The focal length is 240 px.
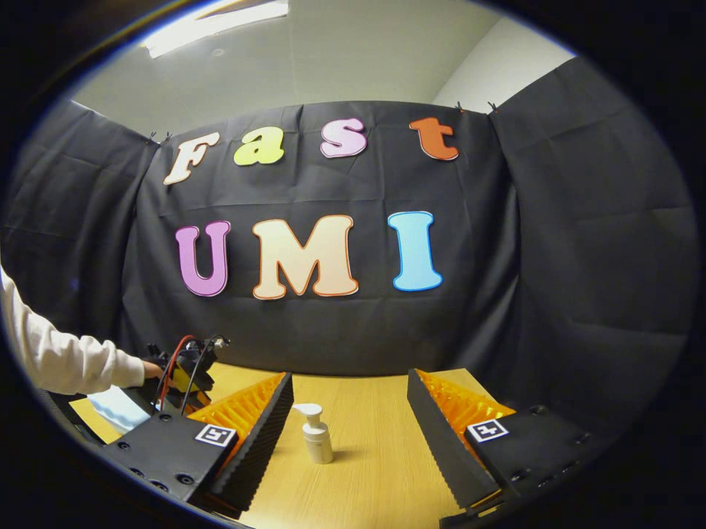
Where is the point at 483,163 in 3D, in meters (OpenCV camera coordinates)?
(0.563, -0.499, 0.828)

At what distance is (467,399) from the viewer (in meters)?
0.092

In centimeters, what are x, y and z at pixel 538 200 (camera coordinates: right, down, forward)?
(70.9, -28.2, 67.3)

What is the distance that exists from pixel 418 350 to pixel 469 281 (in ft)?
1.066

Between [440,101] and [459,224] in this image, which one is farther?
[440,101]

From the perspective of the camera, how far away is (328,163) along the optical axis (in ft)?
2.929

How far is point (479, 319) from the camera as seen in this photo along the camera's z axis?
2.491ft

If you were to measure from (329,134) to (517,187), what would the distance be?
0.873 meters

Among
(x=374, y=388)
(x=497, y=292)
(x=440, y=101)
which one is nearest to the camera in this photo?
(x=374, y=388)

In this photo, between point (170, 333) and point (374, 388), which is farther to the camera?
point (170, 333)

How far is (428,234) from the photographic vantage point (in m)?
0.799

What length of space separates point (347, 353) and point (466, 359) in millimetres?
447

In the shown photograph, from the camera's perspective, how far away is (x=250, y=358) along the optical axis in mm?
775

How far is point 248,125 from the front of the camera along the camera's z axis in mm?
994

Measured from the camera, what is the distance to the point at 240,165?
907mm

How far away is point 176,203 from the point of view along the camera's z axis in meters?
0.854

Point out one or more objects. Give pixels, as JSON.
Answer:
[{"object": "white sleeve", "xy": [63, 353]}]

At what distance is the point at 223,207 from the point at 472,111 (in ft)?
4.397
